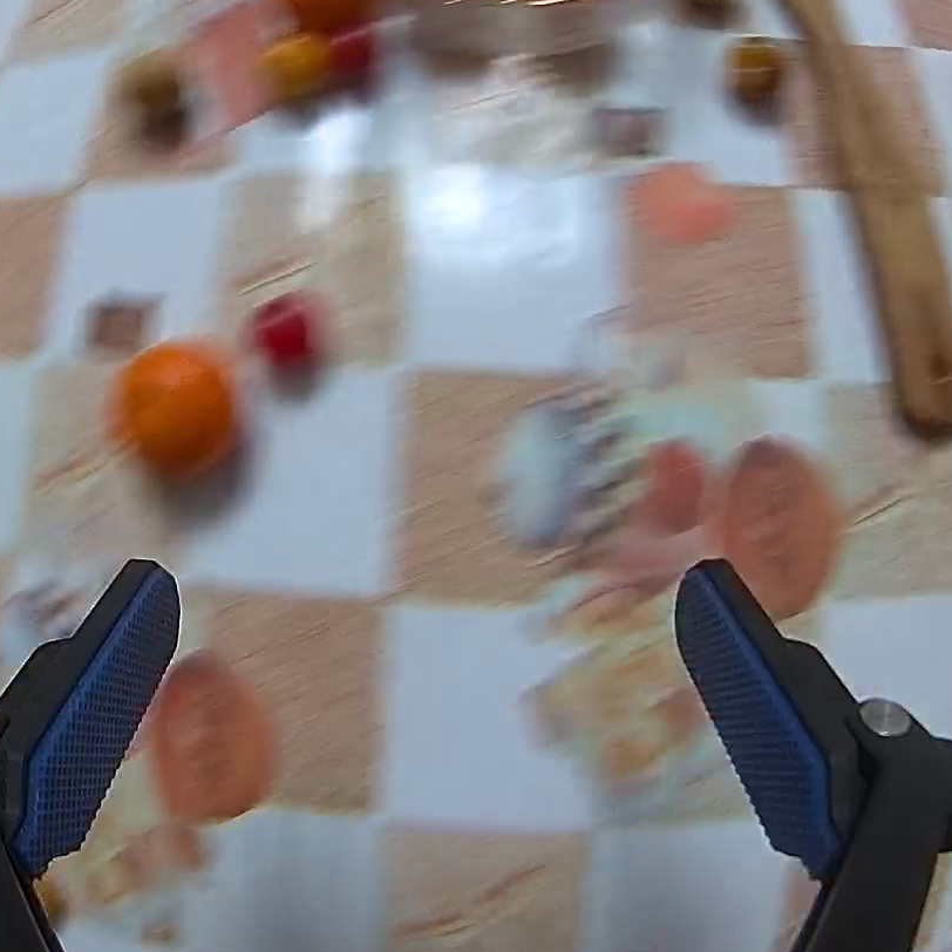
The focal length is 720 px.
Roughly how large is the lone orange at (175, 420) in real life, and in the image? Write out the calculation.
Actual size ≈ 4.2 cm
Opposite edges: (167, 340), (183, 485)
Size in pixels = √((183 - 167)² + (485 - 340)²) = 146 px
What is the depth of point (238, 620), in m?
0.201
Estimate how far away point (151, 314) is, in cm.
22.7
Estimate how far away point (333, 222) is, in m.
0.227
